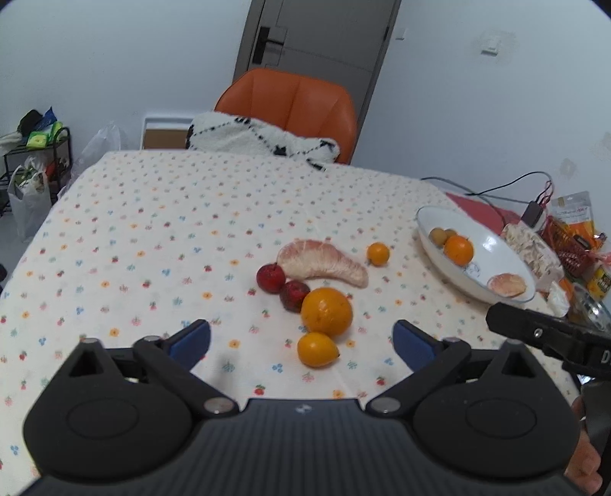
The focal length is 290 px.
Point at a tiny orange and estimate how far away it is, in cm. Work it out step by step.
Position in the image: (378, 254)
Opposite edges: (378, 242), (378, 267)
Apparent size = 267 − 242 = 25 px
True size ≈ 2.8 cm
Depth = focal length × true size ÷ apparent size = 290 × 2.8 ÷ 25 = 32.5 cm
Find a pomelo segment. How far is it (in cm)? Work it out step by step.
Position in the image: (323, 261)
Opposite edges: (276, 256), (365, 267)
Apparent size = √((365 − 276)² + (267 − 256)²) = 90 px
True size ≈ 8.8 cm
Depth = focal length × true size ÷ apparent size = 290 × 8.8 ÷ 90 = 28.4 cm
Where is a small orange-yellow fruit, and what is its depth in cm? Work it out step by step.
Position in the image: (317, 349)
Opposite edges: (299, 360), (332, 340)
Apparent size = √((332 − 299)² + (360 − 340)²) = 39 px
True size ≈ 2.7 cm
Depth = focal length × true size ÷ apparent size = 290 × 2.7 ÷ 39 = 20.1 cm
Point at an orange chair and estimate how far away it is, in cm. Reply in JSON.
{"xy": [290, 103], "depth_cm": 89.5}
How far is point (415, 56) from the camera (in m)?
1.222
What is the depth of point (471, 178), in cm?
102.9
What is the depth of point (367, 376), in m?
0.195
